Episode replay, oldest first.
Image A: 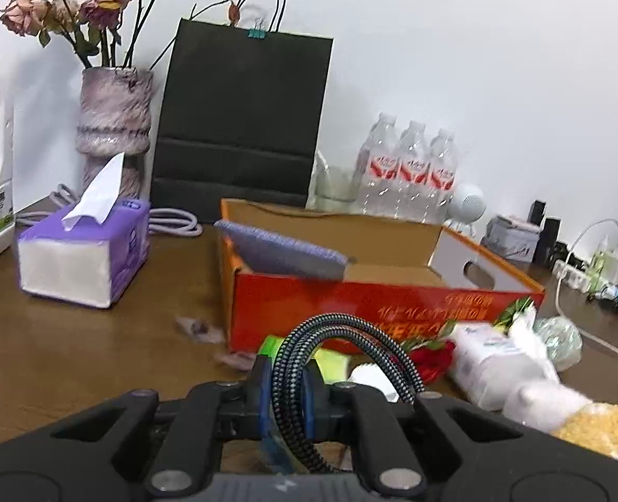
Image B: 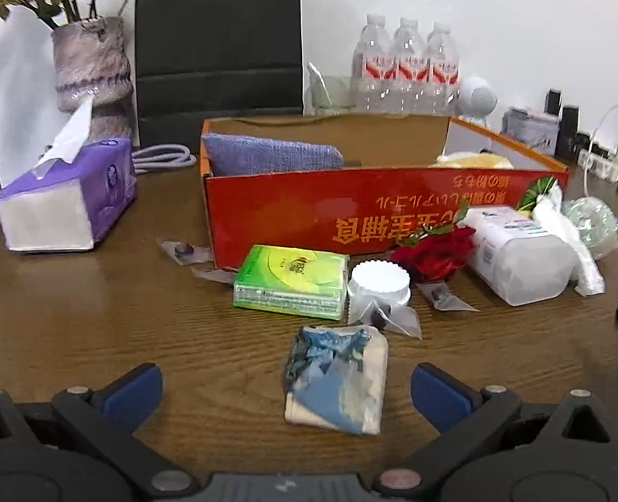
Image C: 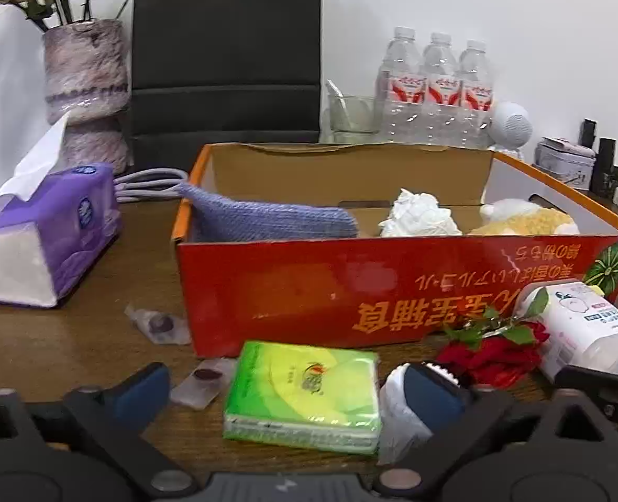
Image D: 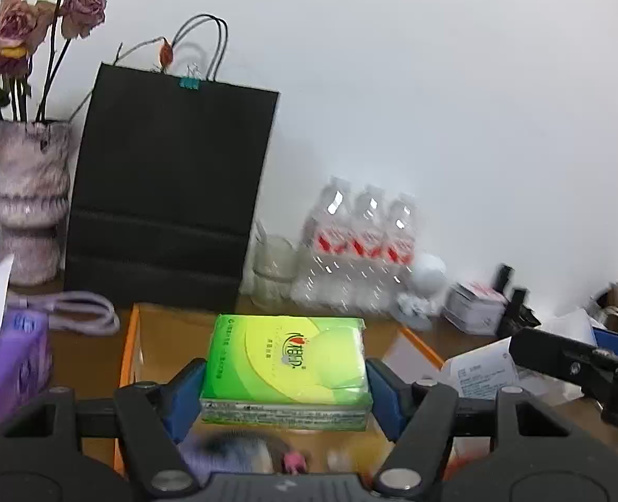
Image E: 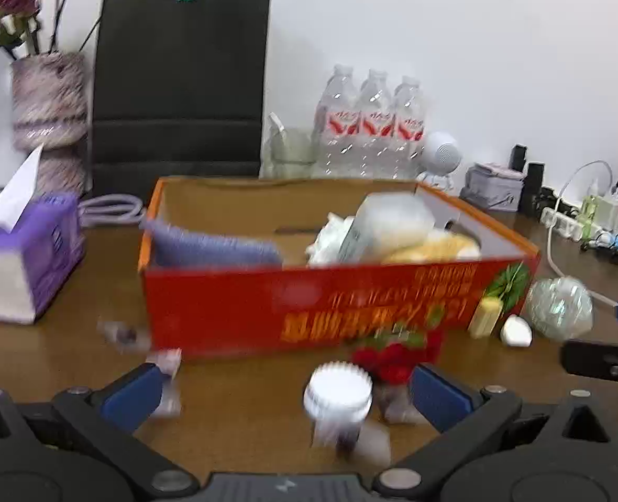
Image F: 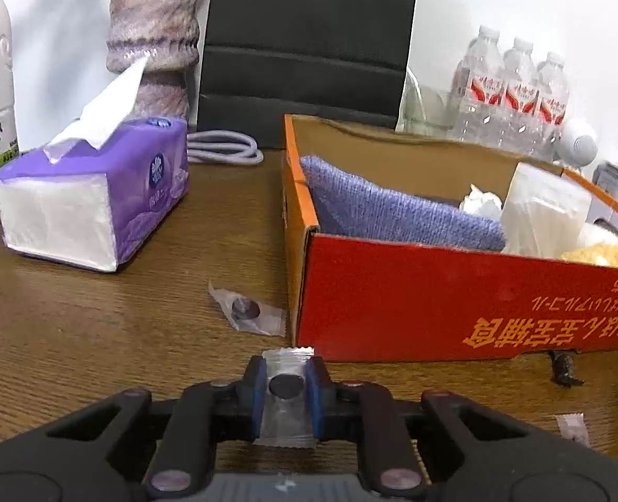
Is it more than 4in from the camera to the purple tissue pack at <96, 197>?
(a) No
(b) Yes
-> (b)
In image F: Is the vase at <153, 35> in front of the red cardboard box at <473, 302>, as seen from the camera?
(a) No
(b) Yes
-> (a)
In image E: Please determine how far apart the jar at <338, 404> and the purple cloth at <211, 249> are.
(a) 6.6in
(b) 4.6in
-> (b)
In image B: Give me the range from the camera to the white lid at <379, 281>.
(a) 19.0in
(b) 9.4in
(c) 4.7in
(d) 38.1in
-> (b)
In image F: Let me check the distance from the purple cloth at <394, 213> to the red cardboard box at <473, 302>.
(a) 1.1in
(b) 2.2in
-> (b)
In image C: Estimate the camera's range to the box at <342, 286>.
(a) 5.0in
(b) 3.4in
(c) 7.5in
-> (c)
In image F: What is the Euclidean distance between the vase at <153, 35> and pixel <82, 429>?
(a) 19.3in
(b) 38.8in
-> (a)
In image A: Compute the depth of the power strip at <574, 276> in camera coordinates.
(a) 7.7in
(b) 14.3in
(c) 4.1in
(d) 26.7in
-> (d)
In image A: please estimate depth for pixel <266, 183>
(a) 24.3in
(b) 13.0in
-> (a)
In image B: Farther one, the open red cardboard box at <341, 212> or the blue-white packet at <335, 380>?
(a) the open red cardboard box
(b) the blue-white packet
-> (a)
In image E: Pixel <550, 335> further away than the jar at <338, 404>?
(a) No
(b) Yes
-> (b)
